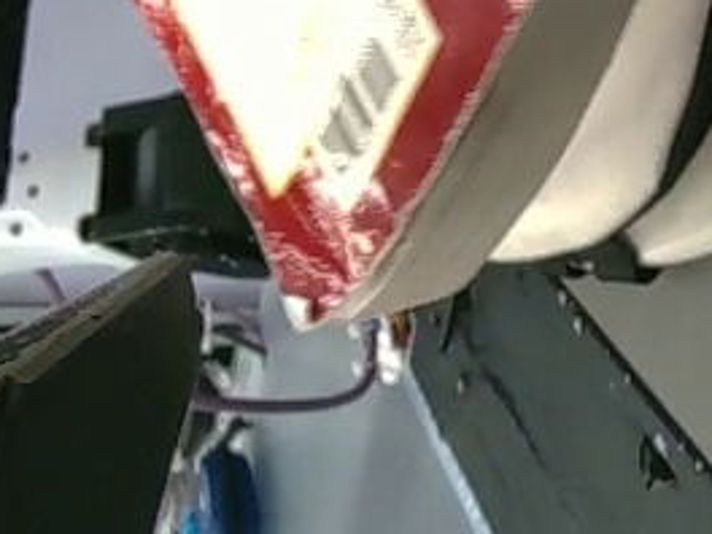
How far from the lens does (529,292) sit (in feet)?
1.413

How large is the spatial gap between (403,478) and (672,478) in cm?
25.8

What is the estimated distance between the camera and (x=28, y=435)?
0.345ft

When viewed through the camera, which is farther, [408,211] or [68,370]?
[408,211]

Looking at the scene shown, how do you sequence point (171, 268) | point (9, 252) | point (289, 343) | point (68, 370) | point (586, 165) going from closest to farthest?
point (68, 370), point (171, 268), point (586, 165), point (9, 252), point (289, 343)

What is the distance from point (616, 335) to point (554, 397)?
0.050 meters

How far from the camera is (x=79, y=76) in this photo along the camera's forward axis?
2.677ft

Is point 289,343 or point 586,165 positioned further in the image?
point 289,343

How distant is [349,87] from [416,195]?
0.022m

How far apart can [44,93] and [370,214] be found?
691 millimetres

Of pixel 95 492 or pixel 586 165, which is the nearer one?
pixel 95 492

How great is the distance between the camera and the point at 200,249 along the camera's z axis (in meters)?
0.509

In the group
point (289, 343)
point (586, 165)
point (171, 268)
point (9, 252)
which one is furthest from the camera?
point (289, 343)

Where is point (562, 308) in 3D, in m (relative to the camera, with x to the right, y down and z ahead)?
(0.079, 0.016, 0.404)

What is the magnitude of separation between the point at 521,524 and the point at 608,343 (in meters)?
0.099

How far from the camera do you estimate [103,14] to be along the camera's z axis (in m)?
0.796

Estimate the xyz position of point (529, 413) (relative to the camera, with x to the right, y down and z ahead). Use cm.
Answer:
(7.0, 5.9, 42.8)

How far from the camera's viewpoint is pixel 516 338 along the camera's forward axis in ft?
1.456

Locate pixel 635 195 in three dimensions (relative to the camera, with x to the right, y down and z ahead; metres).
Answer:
(0.067, -0.017, 0.249)

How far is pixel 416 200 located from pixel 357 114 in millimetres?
18

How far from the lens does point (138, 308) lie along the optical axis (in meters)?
0.132

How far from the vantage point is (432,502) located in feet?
1.735

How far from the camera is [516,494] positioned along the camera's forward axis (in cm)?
43.8
